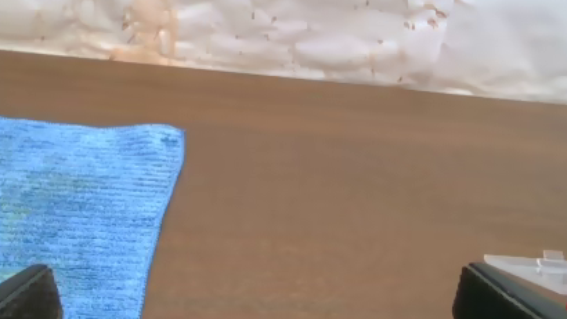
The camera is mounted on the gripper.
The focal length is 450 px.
How far is the surface at <85, 44> from the surface at <11, 68>, in centimeters? Tell me briefly.
Straight line: 9.9 cm.

How far is the surface at <329, 162> from the surface at <61, 211>, in centimeters? Tell me briefly.
Straight line: 25.1 cm.

How far is the surface at <86, 169> from the surface at <187, 192>, in centimeters? Tell me briefly.
Straight line: 9.3 cm.

